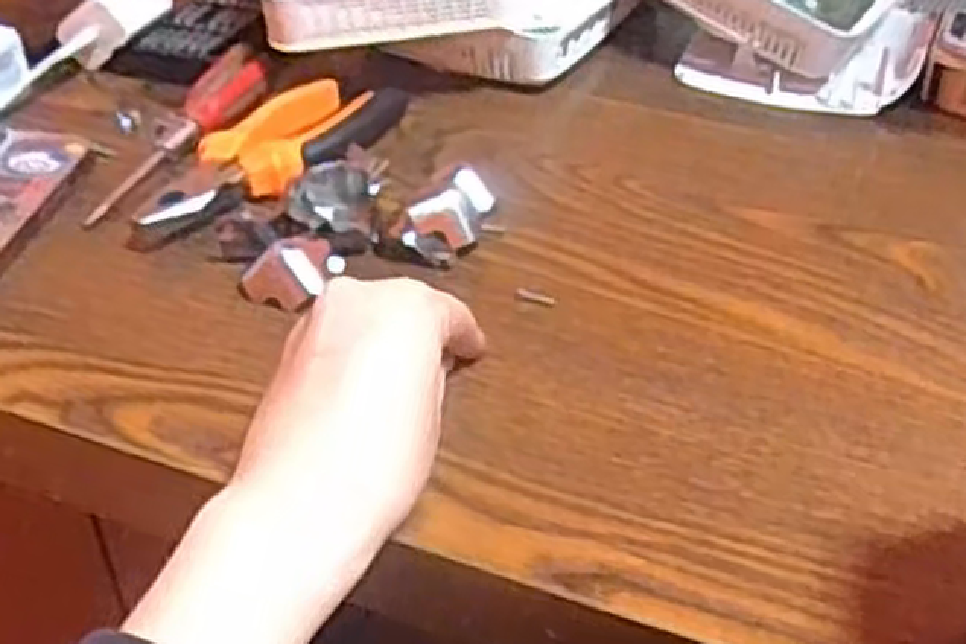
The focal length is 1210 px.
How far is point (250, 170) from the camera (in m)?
0.52
